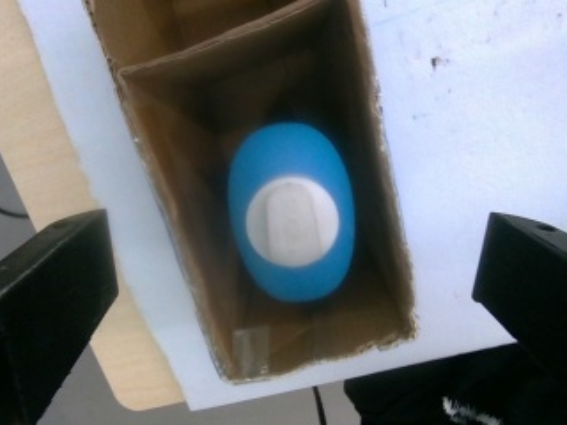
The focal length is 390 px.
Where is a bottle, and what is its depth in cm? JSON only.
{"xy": [291, 257], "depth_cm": 13.4}
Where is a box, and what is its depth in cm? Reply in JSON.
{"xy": [385, 220], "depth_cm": 17.2}
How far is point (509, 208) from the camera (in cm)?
31.4
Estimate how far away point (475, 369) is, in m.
0.39
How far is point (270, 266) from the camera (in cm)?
15.0
